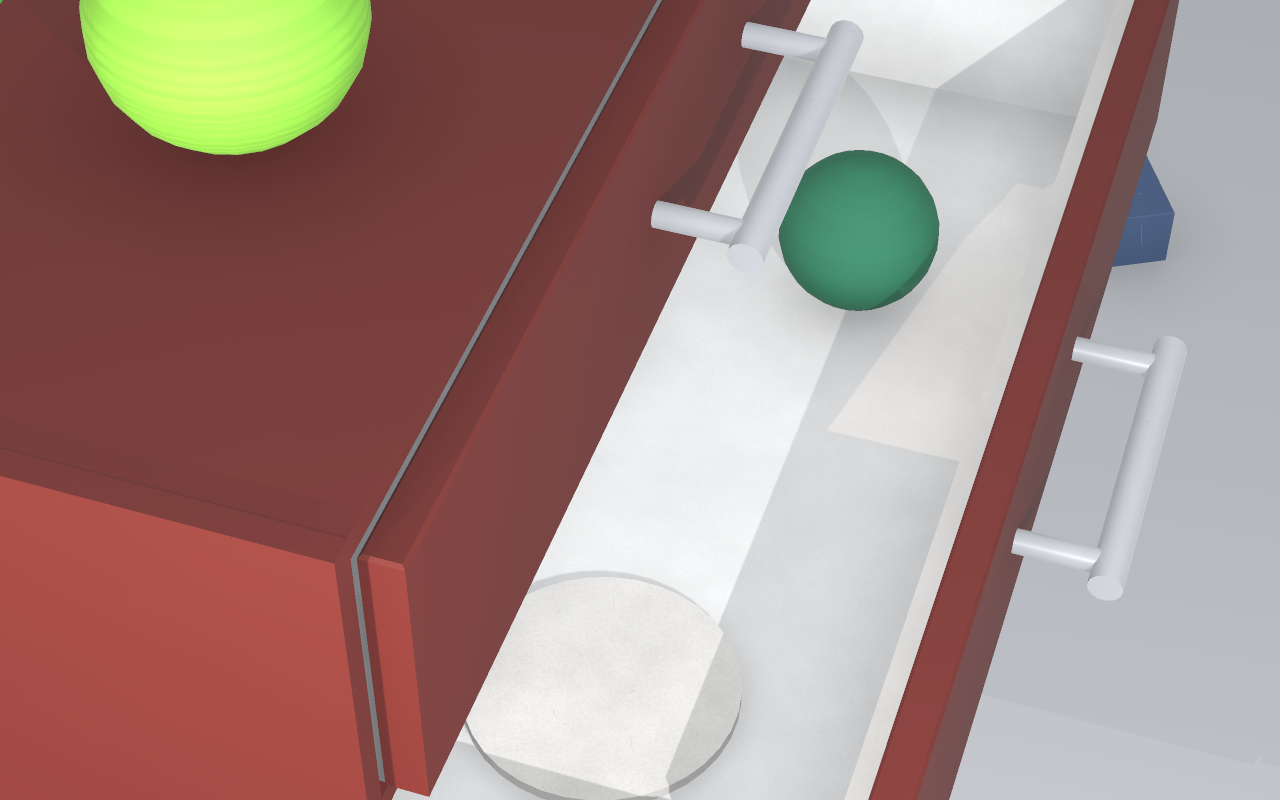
Which is at a greater distance from the camera, pixel column 155, row 468 or the coaster @ column 607, row 693? Format: JSON
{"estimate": "coaster @ column 607, row 693"}
Which object has the greater depth, pixel column 467, row 539 or the ball @ column 859, row 230? Format: JSON
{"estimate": "ball @ column 859, row 230"}
Of pixel column 1068, row 115 and pixel column 387, row 726, which sits deeper in the scene? Format: JSON
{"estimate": "pixel column 1068, row 115"}
Please tell me the depth of pixel column 928, row 50 as seen from the camera. I need it in mm. Format: JSON
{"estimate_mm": 990}
What's the z-distance of pixel column 886, row 343 from the camera (mm)? Format: JSON
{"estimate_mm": 902}
How much is the distance from the coaster @ column 607, row 693 to the ball @ column 859, row 230 (mm)? Format: JSON
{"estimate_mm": 192}
What's the camera depth reading for pixel column 1203, row 749 (mm)? Format: JSON
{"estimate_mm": 915}
